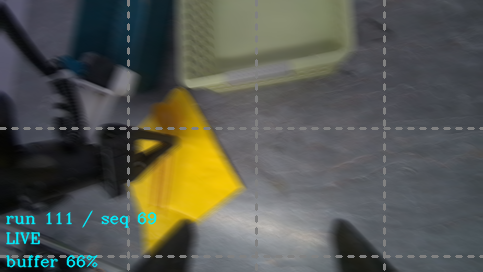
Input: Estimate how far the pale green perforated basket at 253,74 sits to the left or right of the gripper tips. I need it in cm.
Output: 0.7 cm to the left
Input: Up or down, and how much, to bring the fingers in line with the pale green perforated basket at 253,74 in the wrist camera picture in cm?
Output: 4.2 cm up
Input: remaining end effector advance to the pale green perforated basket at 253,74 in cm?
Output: around 15.0 cm
